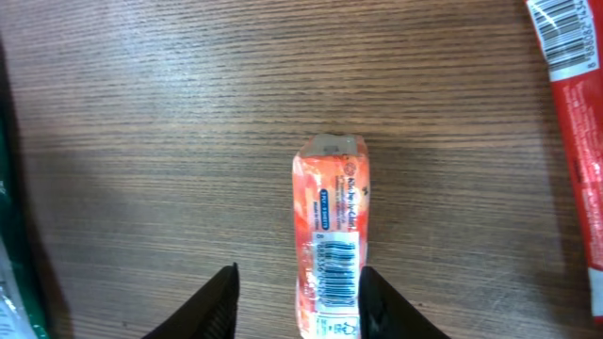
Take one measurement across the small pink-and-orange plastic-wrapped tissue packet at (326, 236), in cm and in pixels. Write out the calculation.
Physical span ≈ 2.5 cm
Opposite edges: (296, 236), (366, 236)
Apparent span = 366 - 296 = 70 px
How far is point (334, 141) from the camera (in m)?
0.12
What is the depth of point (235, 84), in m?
0.15
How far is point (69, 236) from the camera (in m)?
0.21
